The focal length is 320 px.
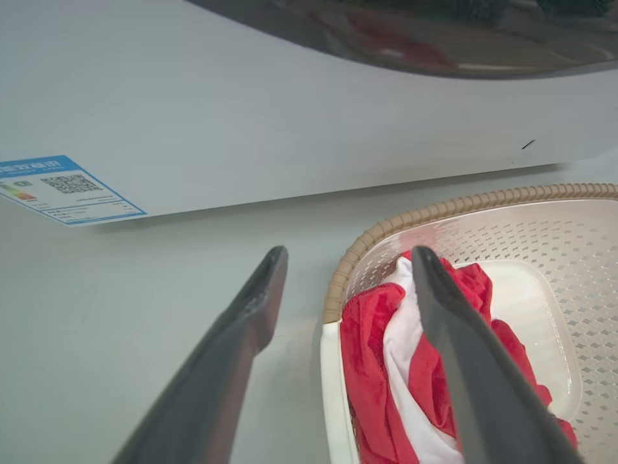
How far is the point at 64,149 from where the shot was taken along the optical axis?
8.00 inches

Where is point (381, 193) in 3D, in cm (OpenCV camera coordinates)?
(8.7, -4.5, 36.9)

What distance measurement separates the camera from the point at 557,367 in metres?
0.292

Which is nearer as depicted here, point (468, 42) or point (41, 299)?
point (468, 42)

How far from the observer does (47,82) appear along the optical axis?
6.15 inches

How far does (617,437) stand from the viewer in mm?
227

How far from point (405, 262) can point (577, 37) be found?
0.531 ft

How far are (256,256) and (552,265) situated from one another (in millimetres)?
306

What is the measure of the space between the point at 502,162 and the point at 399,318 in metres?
0.201

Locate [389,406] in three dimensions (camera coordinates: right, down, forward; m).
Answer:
(0.053, 0.115, 0.197)

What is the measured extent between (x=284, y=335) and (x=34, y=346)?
0.225 metres

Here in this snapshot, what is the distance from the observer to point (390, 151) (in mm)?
256

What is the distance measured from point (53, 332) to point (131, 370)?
0.079m

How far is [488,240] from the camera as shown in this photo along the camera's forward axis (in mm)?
264

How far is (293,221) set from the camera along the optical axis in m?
0.358

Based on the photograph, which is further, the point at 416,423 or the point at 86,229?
the point at 86,229

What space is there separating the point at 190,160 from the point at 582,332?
0.390 metres

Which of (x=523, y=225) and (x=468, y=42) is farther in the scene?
(x=523, y=225)

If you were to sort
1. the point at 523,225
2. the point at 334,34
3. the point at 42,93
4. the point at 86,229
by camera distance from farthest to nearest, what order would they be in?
the point at 86,229 > the point at 523,225 > the point at 42,93 > the point at 334,34

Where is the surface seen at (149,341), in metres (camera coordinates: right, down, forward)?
(-0.149, 0.104, 0.309)

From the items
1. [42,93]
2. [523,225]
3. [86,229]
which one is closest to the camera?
[42,93]

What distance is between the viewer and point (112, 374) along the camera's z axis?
0.977ft

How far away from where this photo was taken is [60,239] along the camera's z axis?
0.334 meters
